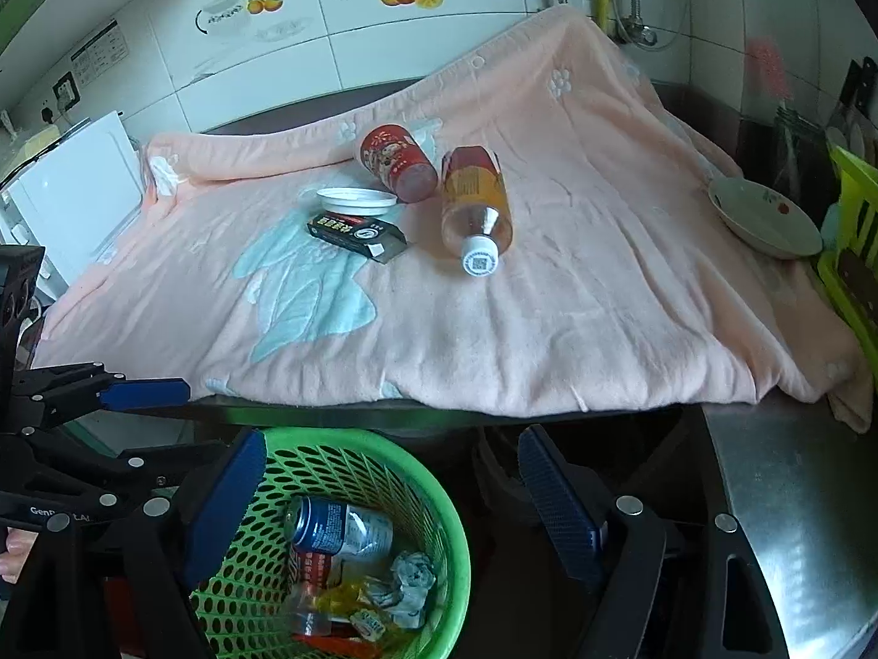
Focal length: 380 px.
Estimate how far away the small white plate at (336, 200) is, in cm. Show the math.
Physical span ≈ 8.3 cm
Edge pixels: (320, 199), (394, 205)
Span in the image = sqrt((394 - 320)^2 + (205 - 199)^2) = 74 px
Depth = focal length * physical span / span in the image = 380 * 8.3 / 74 = 42.6 cm
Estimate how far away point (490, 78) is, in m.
0.458
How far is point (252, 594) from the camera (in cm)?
33.8
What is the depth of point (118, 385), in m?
0.186
